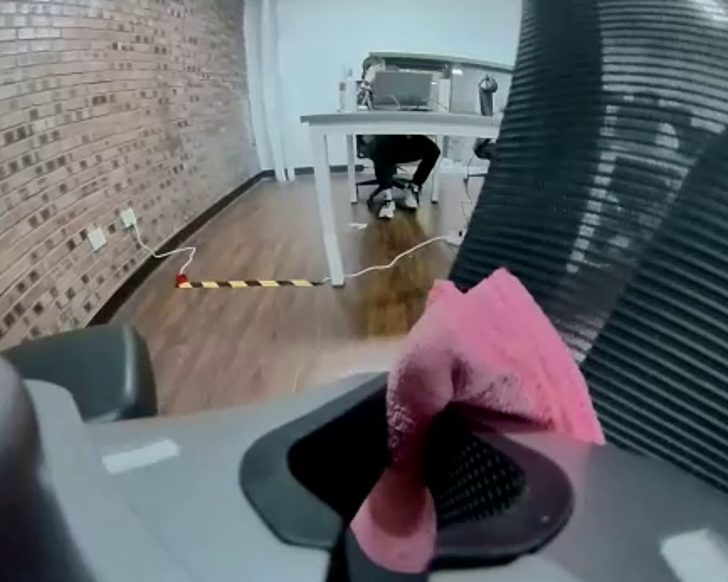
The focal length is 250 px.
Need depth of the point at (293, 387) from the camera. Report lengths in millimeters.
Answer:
Around 826 millimeters
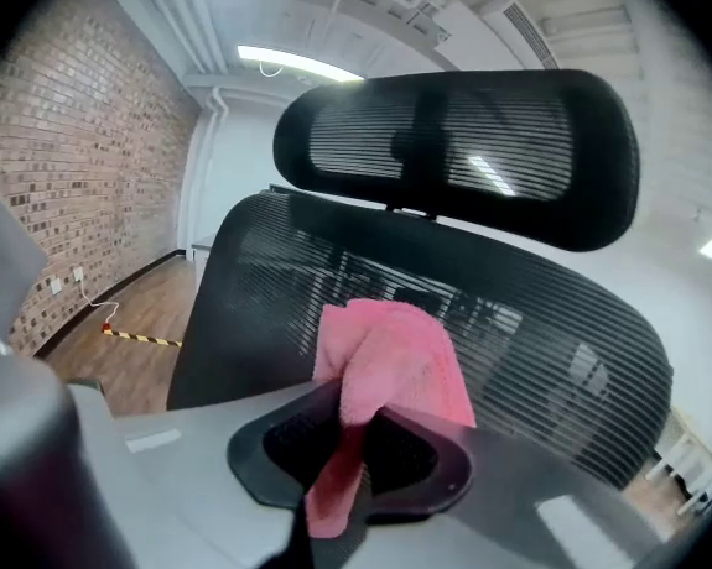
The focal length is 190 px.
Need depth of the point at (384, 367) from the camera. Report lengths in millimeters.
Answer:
Around 91 millimeters
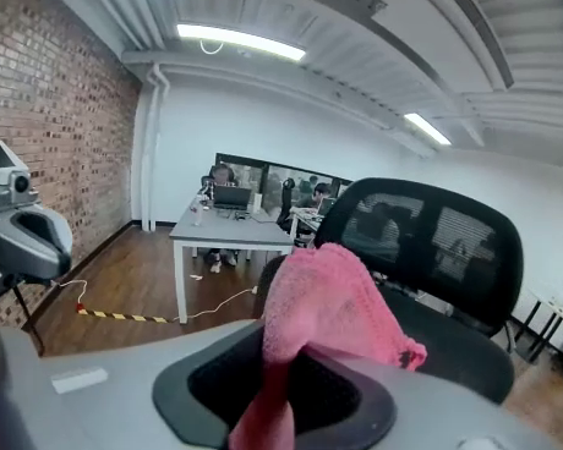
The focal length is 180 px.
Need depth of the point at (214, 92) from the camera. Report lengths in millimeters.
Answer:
Around 2292 millimeters
